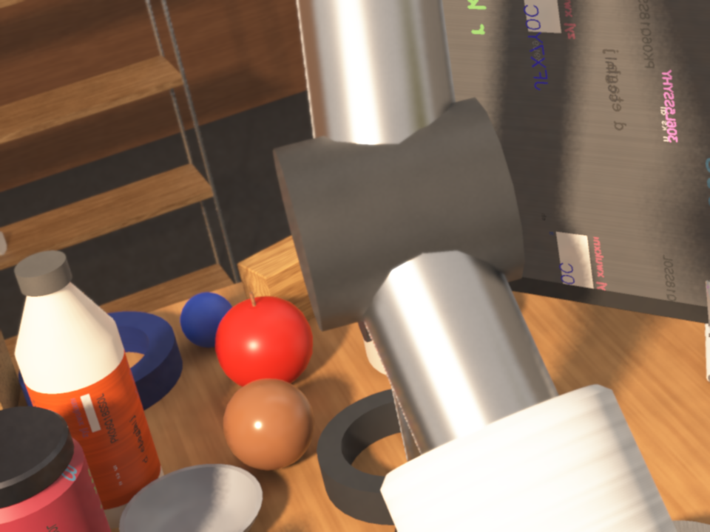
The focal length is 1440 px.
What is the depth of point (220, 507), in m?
0.869
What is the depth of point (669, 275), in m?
0.758
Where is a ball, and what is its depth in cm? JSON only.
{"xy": [203, 318], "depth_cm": 101.7}
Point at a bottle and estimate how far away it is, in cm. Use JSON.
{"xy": [84, 380], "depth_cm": 82.7}
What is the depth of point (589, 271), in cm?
78.7
